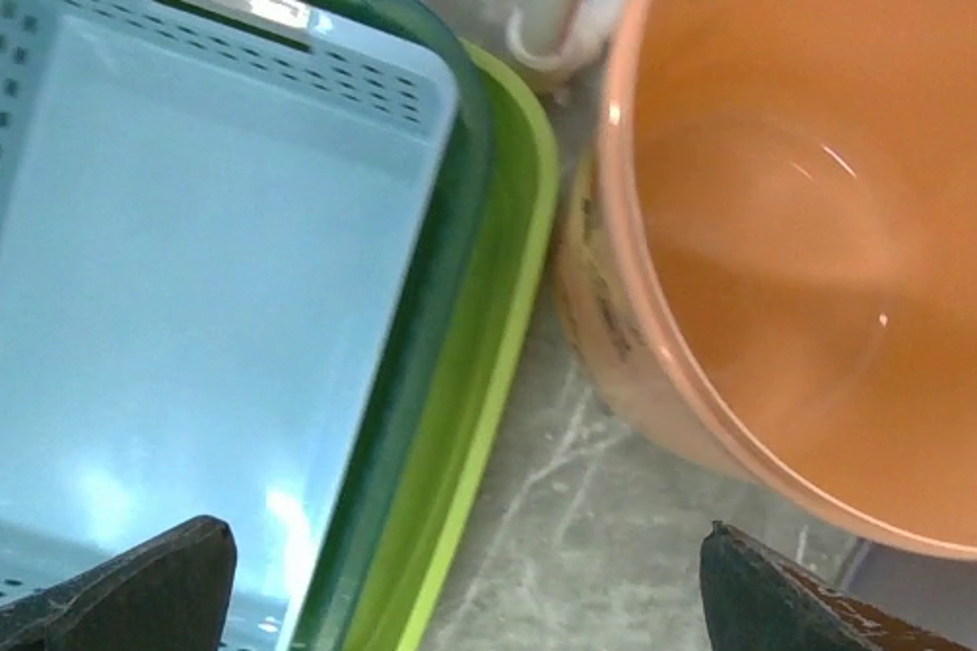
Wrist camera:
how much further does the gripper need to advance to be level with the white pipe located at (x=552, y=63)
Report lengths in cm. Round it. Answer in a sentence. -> Measured along the approach axis, the fingertips are short of the white pipe located at (x=552, y=63) by 33cm.
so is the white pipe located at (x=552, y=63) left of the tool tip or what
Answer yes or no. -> No
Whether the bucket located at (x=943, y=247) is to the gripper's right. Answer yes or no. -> Yes
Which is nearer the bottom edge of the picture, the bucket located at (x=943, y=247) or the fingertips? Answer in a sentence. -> The fingertips are nearer the bottom of the picture than the bucket located at (x=943, y=247).
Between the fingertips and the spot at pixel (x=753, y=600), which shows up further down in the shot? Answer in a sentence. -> The spot at pixel (x=753, y=600) is further down in the shot.
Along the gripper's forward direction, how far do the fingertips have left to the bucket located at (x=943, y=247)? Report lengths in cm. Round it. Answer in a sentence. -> The forward distance from the fingertips along the approach axis to the bucket located at (x=943, y=247) is 27cm.
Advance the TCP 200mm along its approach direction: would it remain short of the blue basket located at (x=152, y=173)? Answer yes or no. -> Yes
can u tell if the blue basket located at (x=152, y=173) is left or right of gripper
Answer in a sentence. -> To center on the blue basket located at (x=152, y=173), the arm must translate left.
